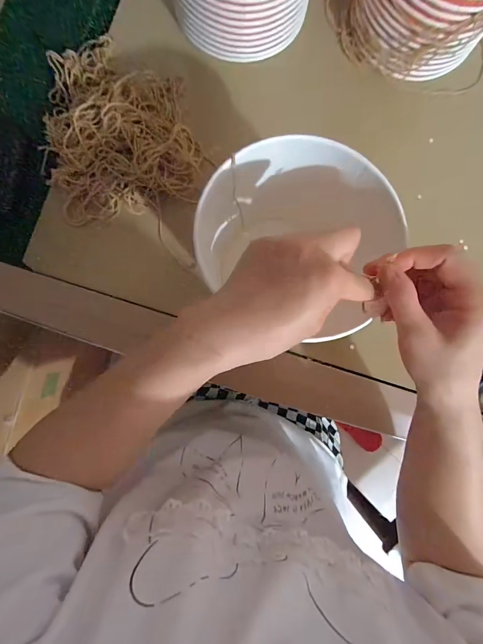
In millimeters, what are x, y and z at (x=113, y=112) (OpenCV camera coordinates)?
(-133, -217, 329)

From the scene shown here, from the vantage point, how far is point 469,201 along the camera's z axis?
1.317 feet

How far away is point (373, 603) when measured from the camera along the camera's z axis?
229 millimetres

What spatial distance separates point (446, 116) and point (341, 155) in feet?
0.861

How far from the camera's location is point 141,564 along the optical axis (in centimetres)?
19.8

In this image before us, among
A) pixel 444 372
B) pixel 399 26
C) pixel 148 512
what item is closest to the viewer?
pixel 444 372

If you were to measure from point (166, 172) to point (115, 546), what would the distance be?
337 mm

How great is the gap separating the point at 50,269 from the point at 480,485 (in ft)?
1.580

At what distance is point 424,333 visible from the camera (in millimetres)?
215

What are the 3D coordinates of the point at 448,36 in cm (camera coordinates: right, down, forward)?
(22.4, -30.9, 34.3)

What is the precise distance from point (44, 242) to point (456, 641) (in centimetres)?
51.9

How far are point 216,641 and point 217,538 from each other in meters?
0.060

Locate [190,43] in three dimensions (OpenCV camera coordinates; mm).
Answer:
(-63, -344, 394)

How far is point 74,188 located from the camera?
1.177ft

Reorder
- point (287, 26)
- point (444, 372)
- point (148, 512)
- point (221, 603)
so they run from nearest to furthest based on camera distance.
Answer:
point (221, 603)
point (444, 372)
point (148, 512)
point (287, 26)

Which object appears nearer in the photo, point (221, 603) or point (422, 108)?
point (221, 603)

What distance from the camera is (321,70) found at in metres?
0.417

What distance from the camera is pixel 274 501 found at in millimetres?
324

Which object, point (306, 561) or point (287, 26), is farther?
point (287, 26)

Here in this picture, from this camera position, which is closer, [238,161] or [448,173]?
[238,161]

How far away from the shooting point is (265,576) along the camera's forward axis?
0.218 metres

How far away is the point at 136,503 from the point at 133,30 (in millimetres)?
513

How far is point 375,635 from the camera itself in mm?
208
